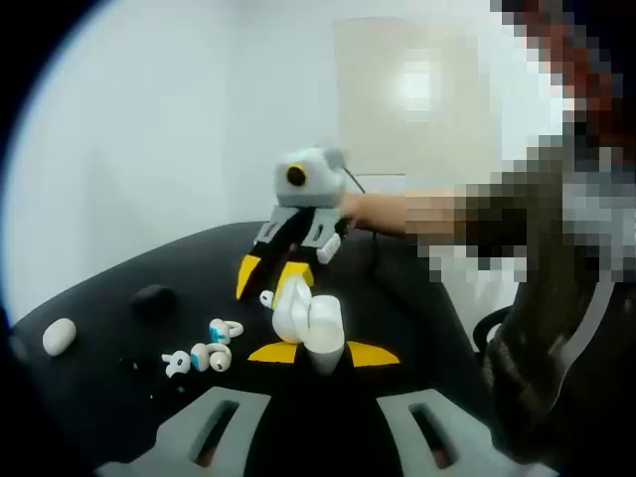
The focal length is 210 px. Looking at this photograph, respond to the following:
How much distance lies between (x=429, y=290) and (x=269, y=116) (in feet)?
2.398

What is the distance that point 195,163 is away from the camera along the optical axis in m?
0.584

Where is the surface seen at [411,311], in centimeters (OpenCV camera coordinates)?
(7.3, 5.7, 16.1)

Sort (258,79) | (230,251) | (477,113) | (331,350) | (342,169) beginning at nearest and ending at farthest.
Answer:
1. (331,350)
2. (342,169)
3. (230,251)
4. (477,113)
5. (258,79)

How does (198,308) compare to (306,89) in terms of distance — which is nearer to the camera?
(198,308)

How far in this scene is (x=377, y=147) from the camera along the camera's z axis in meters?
0.610

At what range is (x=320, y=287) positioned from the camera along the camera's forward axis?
219 mm

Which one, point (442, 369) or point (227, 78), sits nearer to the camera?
point (442, 369)

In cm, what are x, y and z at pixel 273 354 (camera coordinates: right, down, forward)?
(-2.4, 5.2, 8.8)

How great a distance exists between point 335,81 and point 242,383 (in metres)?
0.776

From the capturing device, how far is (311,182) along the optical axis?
21.3 cm

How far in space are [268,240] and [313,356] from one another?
146mm

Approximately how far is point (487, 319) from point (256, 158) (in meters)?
0.843

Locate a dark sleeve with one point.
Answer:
(517, 214)

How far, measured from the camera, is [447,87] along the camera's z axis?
1.547ft

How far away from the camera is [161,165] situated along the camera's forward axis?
459mm

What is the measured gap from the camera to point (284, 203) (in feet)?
0.814

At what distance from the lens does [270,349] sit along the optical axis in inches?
3.66
